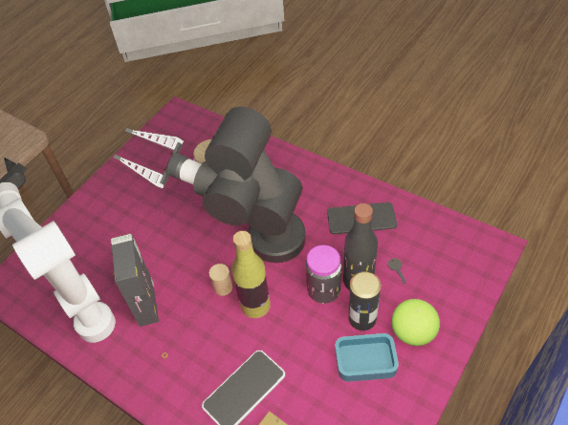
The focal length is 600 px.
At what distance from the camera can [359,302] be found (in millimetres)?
1062

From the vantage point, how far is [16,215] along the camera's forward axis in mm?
1040

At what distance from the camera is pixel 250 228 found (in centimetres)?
126.7

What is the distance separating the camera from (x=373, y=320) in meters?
1.123

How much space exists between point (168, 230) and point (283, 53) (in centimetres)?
158.0

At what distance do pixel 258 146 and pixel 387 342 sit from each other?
0.431 metres

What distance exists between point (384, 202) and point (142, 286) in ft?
1.819

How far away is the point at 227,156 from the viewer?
1.034 meters

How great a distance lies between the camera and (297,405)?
1.068 metres

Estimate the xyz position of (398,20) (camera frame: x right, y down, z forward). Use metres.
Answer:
(0.519, -0.876, 2.776)

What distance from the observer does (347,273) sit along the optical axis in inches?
45.68

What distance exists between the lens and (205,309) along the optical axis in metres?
1.194

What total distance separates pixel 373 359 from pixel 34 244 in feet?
2.076

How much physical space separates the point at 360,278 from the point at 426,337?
159 mm

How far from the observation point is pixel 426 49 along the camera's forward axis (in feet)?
8.658

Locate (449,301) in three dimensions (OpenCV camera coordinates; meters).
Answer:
(0.318, 0.171, 1.177)

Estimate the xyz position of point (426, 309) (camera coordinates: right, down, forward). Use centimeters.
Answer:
(25.3, 17.3, 108.5)
